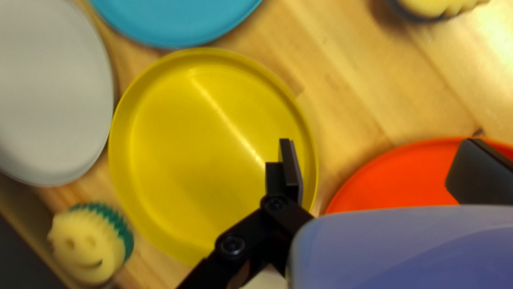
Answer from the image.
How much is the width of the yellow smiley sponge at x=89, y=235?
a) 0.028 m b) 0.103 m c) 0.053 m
b
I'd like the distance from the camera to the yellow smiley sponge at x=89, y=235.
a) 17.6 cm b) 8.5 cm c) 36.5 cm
c
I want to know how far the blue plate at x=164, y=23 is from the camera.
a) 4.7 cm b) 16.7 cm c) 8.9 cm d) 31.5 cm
d
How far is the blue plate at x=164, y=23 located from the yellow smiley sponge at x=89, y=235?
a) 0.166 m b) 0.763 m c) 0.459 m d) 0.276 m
d
